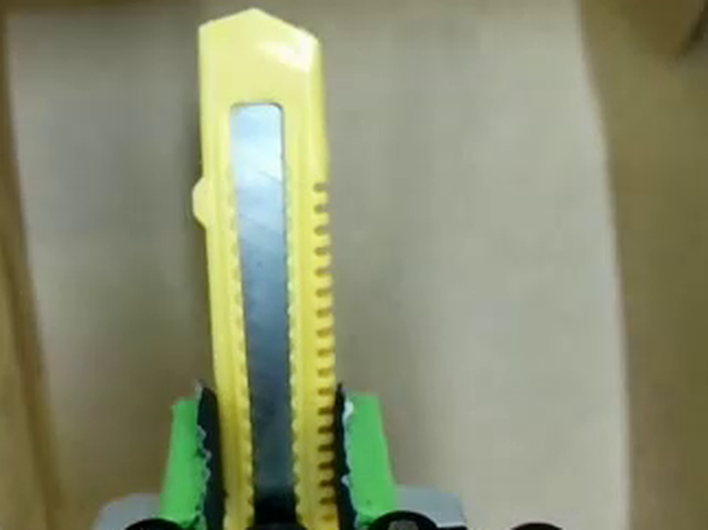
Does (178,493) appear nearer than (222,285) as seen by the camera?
Yes

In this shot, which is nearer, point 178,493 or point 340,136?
point 178,493

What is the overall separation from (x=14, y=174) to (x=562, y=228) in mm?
168

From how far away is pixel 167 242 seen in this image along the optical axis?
0.226 meters

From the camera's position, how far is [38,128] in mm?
218

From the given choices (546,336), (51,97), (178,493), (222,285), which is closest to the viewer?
(178,493)

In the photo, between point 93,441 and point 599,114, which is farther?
point 599,114

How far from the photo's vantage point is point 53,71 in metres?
0.218

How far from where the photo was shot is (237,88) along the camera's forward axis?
0.432ft

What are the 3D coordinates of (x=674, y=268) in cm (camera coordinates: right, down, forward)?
(9.5, 0.2, 22.3)

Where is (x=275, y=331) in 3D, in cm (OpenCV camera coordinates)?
(-1.4, 1.2, 13.9)

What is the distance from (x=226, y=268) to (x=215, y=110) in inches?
1.07

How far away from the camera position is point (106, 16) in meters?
0.220

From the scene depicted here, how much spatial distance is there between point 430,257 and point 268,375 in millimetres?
109

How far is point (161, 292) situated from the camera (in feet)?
0.741

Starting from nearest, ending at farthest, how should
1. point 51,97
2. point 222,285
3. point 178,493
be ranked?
point 178,493 < point 222,285 < point 51,97

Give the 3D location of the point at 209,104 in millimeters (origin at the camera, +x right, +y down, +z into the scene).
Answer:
(-24, -27, 132)

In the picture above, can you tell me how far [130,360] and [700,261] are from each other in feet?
0.540

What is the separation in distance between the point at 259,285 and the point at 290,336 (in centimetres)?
1.1

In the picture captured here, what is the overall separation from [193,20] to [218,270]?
0.116 metres

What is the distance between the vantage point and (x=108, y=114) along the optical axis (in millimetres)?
222

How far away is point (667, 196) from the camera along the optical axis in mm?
222

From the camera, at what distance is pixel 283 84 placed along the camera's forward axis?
0.132m
